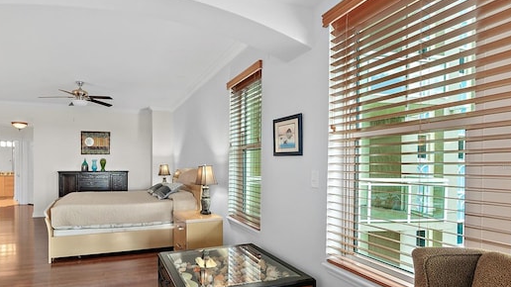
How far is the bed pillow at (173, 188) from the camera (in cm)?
492.8
